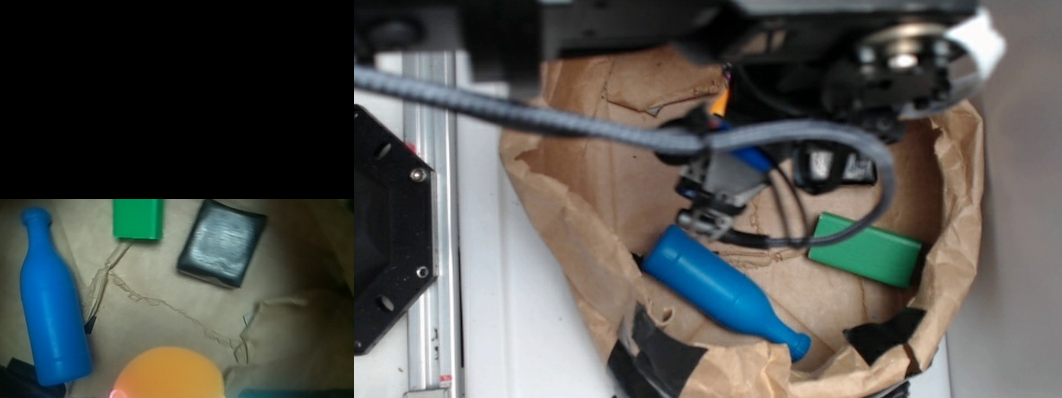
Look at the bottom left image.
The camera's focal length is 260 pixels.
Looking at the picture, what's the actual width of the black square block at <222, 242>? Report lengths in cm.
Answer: 3.9 cm.
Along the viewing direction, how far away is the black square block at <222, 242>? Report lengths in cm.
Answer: 15.4 cm.
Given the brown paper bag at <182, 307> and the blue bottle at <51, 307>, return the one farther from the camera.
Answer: The brown paper bag.
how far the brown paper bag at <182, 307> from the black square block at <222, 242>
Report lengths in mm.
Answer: 52 mm.
